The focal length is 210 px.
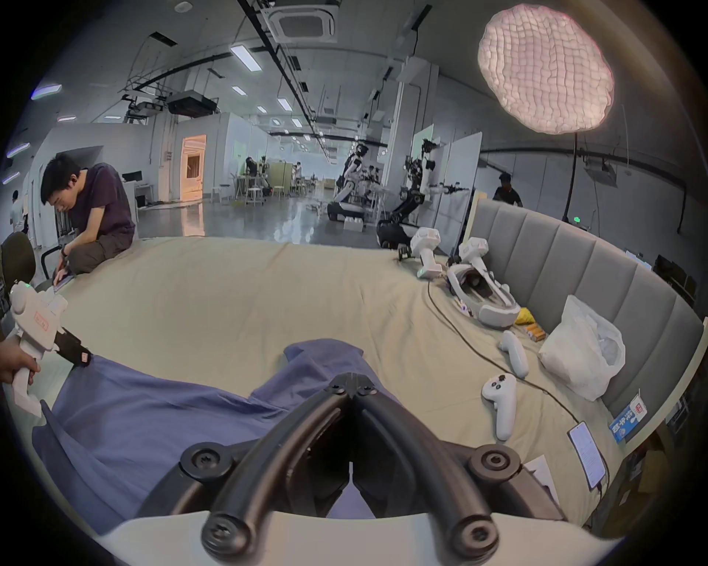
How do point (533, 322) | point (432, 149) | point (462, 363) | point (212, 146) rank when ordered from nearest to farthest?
point (462, 363) → point (533, 322) → point (432, 149) → point (212, 146)

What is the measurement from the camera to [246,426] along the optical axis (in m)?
0.209

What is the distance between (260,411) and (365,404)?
0.240 metres

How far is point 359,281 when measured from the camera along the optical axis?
63.8 cm

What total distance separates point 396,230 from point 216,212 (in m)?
3.861

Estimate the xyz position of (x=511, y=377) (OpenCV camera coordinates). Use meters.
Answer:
(0.288, 0.173, 0.289)

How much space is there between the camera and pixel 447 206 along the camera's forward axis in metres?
2.789

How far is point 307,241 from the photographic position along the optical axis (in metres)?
2.588

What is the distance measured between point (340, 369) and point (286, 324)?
0.164 meters

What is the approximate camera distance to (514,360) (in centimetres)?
35.8

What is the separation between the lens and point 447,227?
277.2 centimetres

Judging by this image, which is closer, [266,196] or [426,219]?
[426,219]

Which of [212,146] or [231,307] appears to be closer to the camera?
[231,307]

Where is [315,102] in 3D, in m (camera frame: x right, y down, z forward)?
(-1.293, -6.072, 5.259)

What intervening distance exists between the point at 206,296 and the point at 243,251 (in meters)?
0.329

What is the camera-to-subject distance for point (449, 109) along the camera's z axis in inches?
185.96

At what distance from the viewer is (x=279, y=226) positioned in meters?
3.108

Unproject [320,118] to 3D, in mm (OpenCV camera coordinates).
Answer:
(-1135, -5492, 5535)

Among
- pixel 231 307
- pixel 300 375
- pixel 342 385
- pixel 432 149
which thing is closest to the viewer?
pixel 342 385

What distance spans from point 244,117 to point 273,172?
2.532m

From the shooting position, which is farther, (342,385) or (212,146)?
(212,146)

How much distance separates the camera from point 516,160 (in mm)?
5435

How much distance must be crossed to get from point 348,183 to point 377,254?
3148 mm
